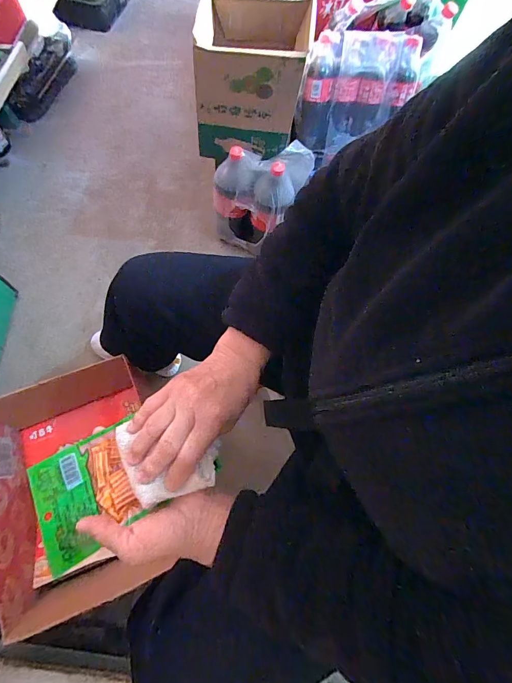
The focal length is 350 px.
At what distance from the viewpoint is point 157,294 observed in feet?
1.755

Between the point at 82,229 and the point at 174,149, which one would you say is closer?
the point at 82,229

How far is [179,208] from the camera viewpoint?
3.526 ft

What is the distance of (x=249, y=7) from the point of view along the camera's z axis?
25.60 inches

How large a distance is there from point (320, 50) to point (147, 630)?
1.064 m

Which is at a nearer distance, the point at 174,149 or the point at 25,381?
the point at 25,381

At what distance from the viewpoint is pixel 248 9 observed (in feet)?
2.149

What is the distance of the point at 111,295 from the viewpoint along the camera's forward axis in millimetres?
540

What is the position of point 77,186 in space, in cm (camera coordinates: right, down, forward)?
(-59.7, -52.0, 105.0)

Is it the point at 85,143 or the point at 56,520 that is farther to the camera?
the point at 85,143

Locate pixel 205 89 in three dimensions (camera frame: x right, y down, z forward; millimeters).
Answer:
(-110, -531, 664)

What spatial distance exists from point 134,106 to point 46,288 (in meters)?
0.747

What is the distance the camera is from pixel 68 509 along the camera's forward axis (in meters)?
0.338

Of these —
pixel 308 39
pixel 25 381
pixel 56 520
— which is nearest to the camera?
pixel 56 520

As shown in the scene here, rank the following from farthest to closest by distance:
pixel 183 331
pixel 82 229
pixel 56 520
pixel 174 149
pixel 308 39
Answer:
pixel 174 149
pixel 82 229
pixel 308 39
pixel 183 331
pixel 56 520

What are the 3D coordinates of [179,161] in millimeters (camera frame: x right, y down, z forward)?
(-272, -627, 1114)

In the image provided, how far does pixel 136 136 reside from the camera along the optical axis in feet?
3.670

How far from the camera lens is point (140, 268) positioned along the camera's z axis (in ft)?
1.750

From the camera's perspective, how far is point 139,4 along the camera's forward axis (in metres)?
1.256

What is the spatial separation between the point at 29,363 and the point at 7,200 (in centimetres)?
54.9

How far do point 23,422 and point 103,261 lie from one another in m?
0.486

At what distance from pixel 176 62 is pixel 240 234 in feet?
2.922

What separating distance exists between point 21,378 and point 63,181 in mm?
647
